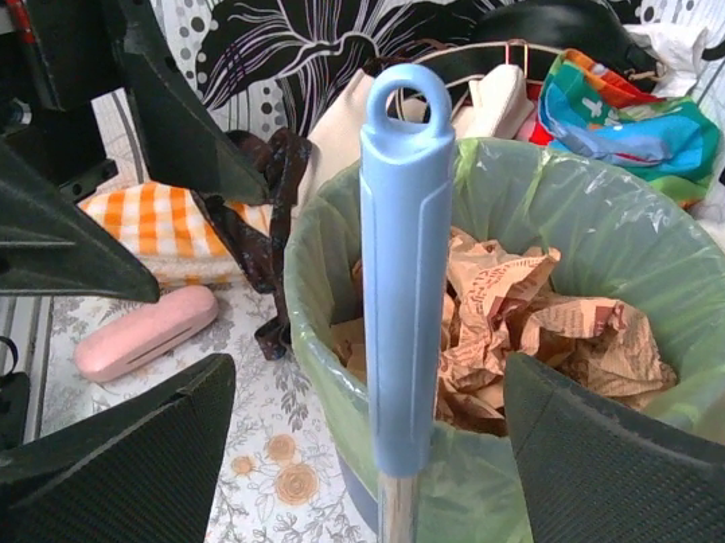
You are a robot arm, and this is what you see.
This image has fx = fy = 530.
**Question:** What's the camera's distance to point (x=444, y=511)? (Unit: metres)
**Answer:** 0.270 metres.

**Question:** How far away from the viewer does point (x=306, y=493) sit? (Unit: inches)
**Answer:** 18.6 inches.

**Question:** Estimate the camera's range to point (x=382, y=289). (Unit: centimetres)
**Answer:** 14.8 centimetres.

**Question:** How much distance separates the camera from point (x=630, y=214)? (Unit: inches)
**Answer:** 13.5 inches.

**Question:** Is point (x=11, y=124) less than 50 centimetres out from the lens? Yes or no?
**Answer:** Yes.

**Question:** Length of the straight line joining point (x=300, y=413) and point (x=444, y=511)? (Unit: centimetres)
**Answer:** 28.6 centimetres.

